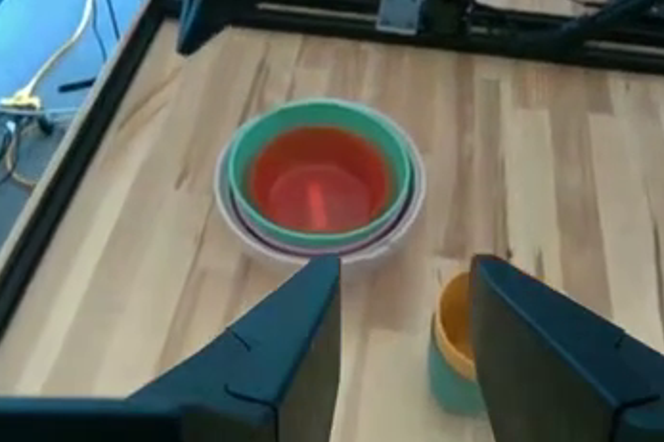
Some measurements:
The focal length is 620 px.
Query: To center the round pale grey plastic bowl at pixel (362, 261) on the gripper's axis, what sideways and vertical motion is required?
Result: 3 mm right; 171 mm down
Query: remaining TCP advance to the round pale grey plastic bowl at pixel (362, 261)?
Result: 347 mm
